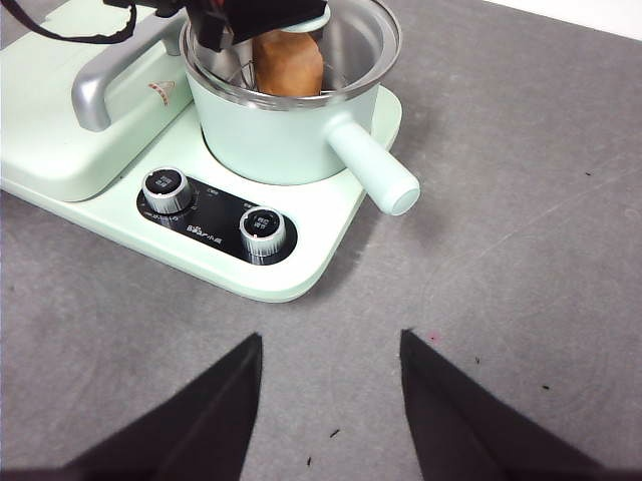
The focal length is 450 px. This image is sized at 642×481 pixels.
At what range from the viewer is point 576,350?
366 millimetres

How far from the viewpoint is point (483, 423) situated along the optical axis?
76 mm

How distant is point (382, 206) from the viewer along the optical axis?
0.297 metres

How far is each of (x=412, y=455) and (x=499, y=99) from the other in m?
0.411

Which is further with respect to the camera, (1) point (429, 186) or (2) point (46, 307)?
(1) point (429, 186)

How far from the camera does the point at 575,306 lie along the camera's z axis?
1.271ft

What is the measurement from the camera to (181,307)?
0.372 m

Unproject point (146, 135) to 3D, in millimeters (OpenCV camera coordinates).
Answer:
(-154, -88, 385)

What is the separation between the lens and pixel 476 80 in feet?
1.827

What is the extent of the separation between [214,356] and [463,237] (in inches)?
9.63

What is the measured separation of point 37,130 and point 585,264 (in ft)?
1.557

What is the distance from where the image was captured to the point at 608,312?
1.265 feet

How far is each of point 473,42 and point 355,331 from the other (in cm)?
44.3

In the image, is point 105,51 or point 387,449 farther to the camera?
point 105,51

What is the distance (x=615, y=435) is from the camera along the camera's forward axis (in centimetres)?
32.9

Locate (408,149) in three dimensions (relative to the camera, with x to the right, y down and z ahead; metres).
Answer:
(0.086, -0.096, 0.485)

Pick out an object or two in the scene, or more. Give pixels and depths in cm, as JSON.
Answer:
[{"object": "orange-brown potato", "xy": [288, 63], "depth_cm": 34.2}, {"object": "steamer", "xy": [286, 139], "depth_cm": 33.1}]

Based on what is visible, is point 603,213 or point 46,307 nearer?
point 46,307
